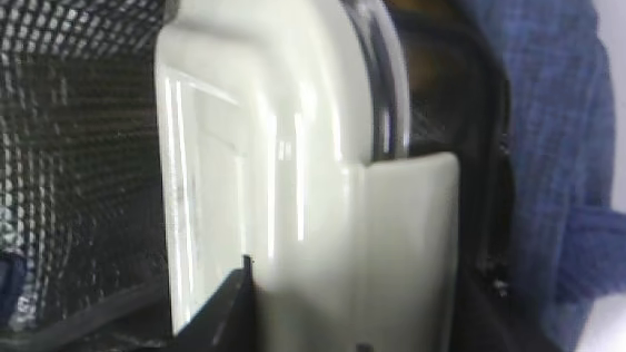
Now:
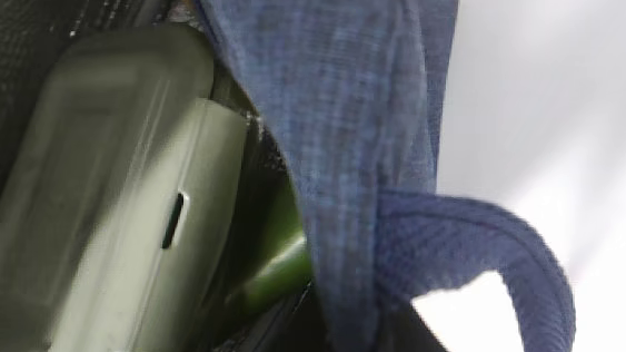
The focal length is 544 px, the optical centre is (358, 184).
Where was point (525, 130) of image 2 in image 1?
out of view
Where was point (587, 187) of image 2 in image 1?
out of view
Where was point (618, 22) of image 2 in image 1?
out of view
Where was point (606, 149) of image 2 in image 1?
out of view
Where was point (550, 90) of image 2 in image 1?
out of view
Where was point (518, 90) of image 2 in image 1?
out of view
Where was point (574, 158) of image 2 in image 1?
out of view
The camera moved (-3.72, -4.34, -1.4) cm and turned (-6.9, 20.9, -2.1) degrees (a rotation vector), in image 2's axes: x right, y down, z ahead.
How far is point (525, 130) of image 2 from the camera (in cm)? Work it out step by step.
Same point in image 1: out of view, so can't triangulate
Estimated depth ≈ 24.6 cm
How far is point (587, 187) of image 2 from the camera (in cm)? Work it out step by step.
Same point in image 1: out of view, so can't triangulate
Estimated depth ≈ 24.2 cm
